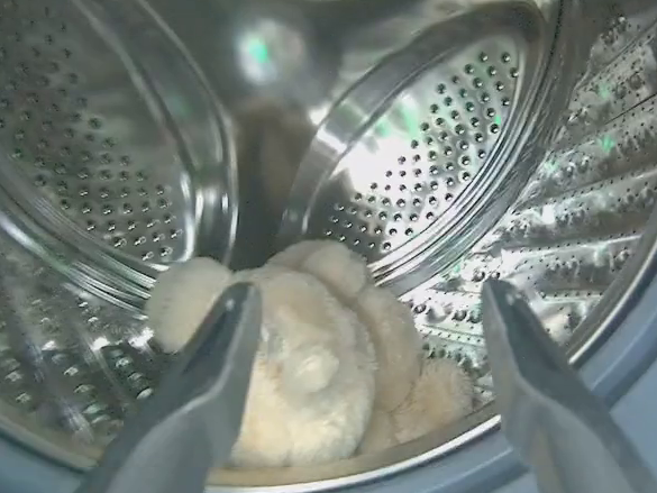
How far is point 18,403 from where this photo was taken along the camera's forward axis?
0.223m

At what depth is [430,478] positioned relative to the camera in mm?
258

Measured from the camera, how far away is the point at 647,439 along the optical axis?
0.690ft

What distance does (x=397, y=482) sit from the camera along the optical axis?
262 millimetres

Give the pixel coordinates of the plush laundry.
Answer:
(315, 367)

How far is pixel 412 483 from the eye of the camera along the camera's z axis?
0.259 meters

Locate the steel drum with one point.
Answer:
(44, 121)

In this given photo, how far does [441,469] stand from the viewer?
10.26 inches
